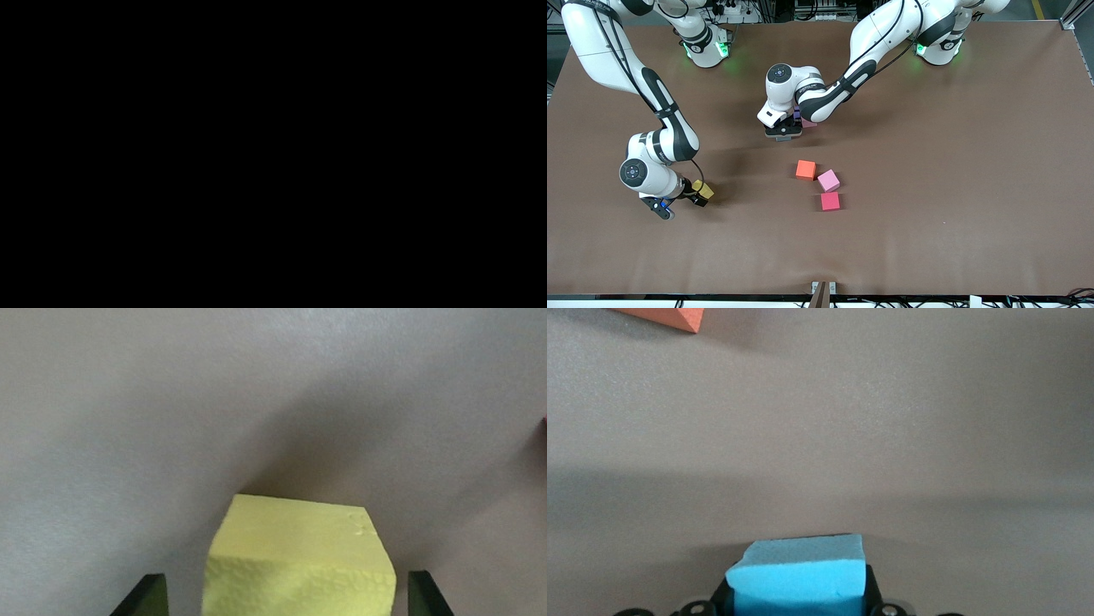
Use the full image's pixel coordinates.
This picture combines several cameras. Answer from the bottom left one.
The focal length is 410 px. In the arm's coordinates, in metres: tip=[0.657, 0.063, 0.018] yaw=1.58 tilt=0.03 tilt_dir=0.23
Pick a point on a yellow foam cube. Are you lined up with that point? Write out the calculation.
Yellow foam cube: at (297, 600)
Where the gripper would land: (288, 577)
Offset right in the picture ≈ 0.005 m
Offset up in the picture ≈ 0.014 m (measured in the arm's xy plane; from this camera angle, the point appears below the landing spot)
Picture right, in the arm's axes = (cos(yaw), sin(yaw)) = (cos(1.58), sin(1.58)) = (-0.009, 1.000)
Picture up, in the arm's axes = (-sin(yaw), cos(yaw)) = (-1.000, -0.009)
Move = offset right × picture right + offset up × picture up = 0.005 × (-0.009, 1.000) + 0.014 × (-1.000, -0.009) = (-0.014, 0.005) m
New position = tip + move = (0.657, 0.063) + (-0.014, 0.005) = (0.643, 0.068) m
Length of the move = √((-0.014)² + 0.005²) = 0.015 m
Lined up (within 0.02 m)? 0.015 < 0.02, so yes
